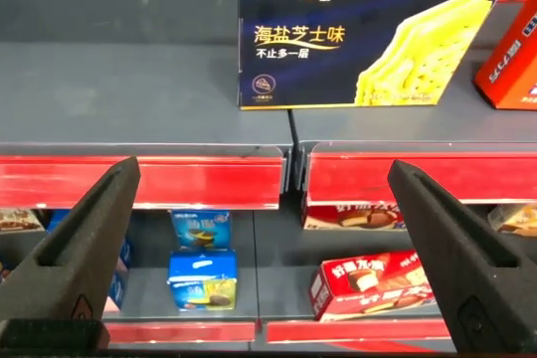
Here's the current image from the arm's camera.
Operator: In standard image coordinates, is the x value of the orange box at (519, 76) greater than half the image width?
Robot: yes
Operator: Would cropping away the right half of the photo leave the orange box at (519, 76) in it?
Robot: no
